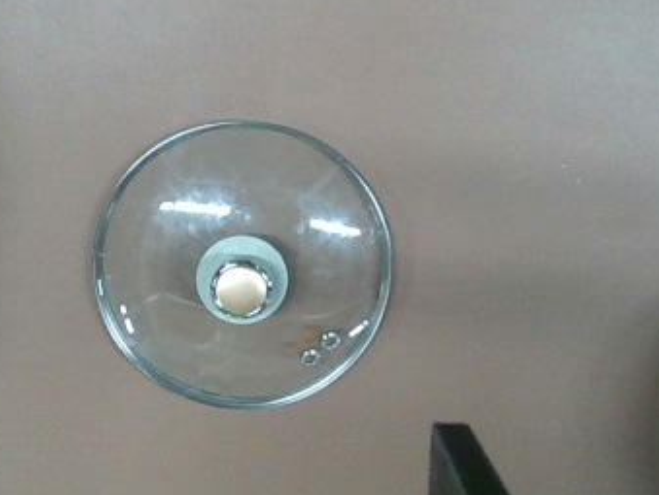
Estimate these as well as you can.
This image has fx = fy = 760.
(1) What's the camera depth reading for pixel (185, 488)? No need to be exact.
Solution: Around 0.66 meters
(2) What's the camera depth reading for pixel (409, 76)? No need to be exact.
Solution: Around 0.59 meters
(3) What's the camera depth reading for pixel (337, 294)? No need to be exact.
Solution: Around 0.62 meters
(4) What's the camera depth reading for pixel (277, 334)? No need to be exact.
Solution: Around 0.62 meters
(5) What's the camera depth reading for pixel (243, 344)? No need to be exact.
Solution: Around 0.62 meters
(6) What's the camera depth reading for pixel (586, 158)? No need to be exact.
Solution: Around 0.62 meters
